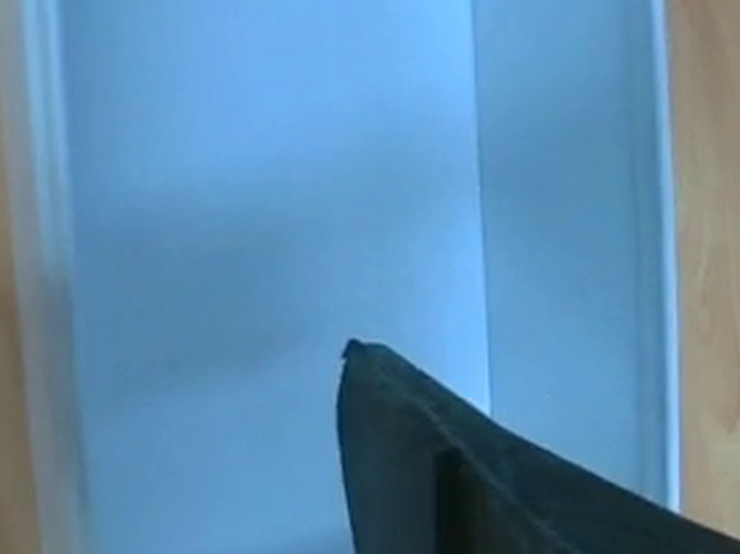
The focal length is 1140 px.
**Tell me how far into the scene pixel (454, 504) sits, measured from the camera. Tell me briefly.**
The estimated depth of pixel (454, 504) from the camera is 0.097 meters.

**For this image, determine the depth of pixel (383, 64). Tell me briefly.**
Seen from the camera, pixel (383, 64) lies at a depth of 0.237 meters.

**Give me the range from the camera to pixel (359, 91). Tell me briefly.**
Pixel (359, 91) is at a depth of 0.235 meters.

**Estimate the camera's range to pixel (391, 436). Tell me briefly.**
The camera is separated from pixel (391, 436) by 0.119 meters.

